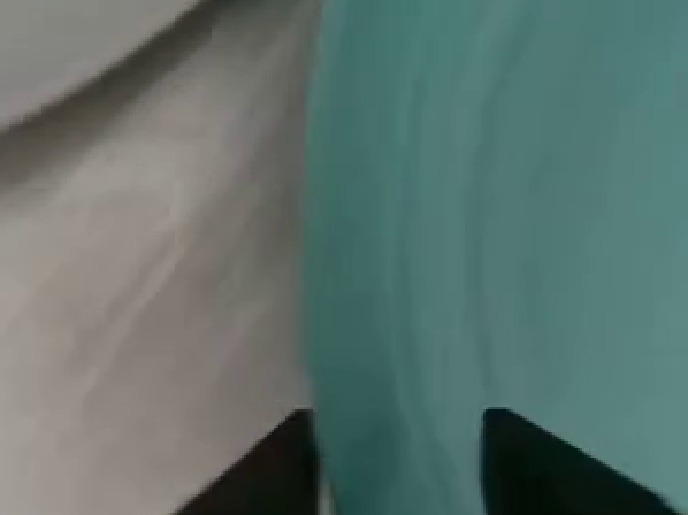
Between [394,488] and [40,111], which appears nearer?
[40,111]

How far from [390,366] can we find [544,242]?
0.038 m

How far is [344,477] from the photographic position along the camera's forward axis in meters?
0.123

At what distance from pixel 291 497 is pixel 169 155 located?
0.190ft

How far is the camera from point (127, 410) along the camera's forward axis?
11.0 centimetres

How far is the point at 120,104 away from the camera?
4.29 inches

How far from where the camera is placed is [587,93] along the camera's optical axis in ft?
0.467

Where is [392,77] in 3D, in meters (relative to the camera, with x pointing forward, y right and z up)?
(0.128, 0.008, 0.030)

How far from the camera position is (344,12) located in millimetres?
124

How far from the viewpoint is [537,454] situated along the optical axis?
0.088 metres

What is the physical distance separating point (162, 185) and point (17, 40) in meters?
0.027

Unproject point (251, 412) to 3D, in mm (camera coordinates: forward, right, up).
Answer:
(118, -15, -25)

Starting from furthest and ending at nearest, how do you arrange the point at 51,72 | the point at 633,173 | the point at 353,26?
the point at 633,173, the point at 353,26, the point at 51,72

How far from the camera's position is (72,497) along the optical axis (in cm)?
10.7

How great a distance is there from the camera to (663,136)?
0.149 m

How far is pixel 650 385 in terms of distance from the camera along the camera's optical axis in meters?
0.147

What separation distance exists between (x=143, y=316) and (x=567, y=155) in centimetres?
8.2

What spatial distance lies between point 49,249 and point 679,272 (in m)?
0.118

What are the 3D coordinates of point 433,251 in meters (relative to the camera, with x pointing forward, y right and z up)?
(0.131, 0.016, 0.001)

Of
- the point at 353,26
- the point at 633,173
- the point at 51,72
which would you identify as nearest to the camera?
the point at 51,72

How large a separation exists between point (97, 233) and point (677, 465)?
12.0cm

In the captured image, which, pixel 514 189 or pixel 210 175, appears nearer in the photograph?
pixel 210 175

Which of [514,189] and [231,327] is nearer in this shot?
[231,327]
